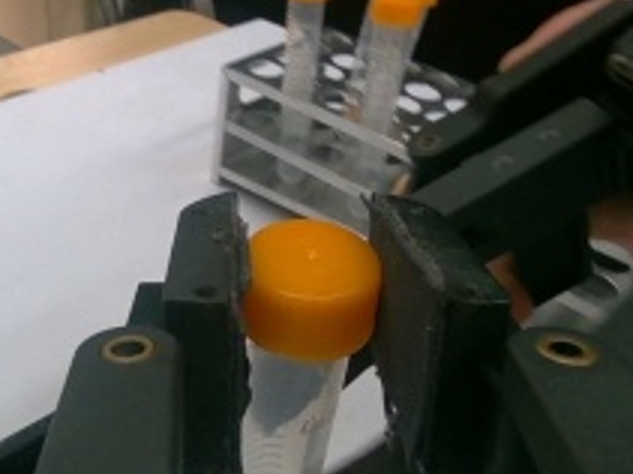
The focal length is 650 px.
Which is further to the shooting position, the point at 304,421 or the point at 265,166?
the point at 265,166

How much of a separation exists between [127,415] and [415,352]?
1.53 inches

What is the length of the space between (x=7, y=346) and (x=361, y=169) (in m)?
0.184

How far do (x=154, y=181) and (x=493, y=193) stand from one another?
266 millimetres

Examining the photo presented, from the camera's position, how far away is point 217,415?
0.080 meters

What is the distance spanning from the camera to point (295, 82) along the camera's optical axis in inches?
12.83

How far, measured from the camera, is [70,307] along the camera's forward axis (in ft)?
0.910

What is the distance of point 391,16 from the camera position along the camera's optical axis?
28.9cm

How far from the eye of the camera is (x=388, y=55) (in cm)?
29.9

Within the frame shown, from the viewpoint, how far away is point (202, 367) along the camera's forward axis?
0.255 ft

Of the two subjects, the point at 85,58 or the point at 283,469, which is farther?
the point at 85,58

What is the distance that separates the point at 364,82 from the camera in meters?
0.330

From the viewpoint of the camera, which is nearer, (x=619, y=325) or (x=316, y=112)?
(x=619, y=325)

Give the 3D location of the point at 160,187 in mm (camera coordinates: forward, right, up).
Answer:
(365, -90, 28)

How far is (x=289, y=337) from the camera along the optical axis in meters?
0.093

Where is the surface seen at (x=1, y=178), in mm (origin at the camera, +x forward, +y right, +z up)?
(343, -175, 33)

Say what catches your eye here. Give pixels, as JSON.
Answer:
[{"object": "clear tube", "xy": [283, 433]}]

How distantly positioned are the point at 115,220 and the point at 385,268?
26.1cm
